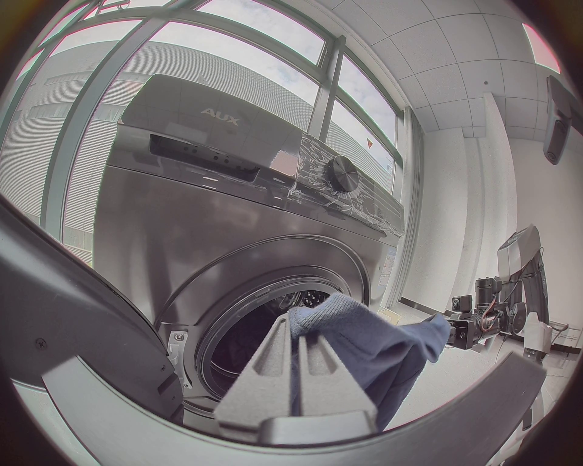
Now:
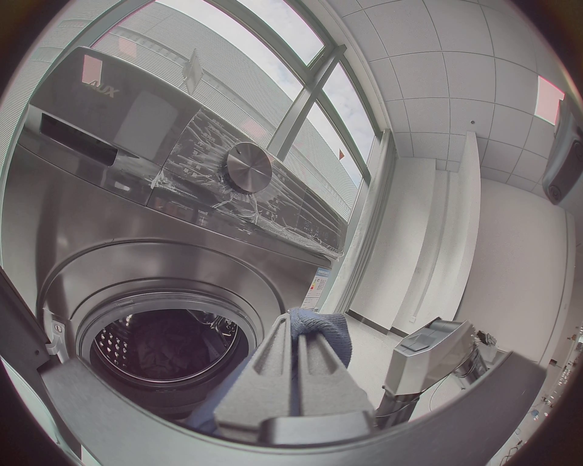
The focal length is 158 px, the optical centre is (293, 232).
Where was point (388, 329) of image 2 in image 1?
[442, 312]
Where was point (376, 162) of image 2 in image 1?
[405, 143]
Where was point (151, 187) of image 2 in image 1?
[287, 196]
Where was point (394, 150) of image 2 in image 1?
[418, 126]
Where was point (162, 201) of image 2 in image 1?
[293, 206]
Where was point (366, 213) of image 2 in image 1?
[405, 196]
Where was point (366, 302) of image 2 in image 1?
[418, 287]
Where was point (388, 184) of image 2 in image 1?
[420, 163]
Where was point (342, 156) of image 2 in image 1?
[370, 144]
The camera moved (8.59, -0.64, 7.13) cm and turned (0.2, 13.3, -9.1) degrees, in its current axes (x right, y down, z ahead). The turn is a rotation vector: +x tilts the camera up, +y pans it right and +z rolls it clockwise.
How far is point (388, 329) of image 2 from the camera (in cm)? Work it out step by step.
Same point in image 1: (442, 312)
Lens distortion: too large to triangulate
Depth ≈ 179.6 cm
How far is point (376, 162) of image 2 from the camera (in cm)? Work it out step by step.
Same point in image 1: (405, 143)
Lens distortion: too large to triangulate
Depth ≈ 194.7 cm
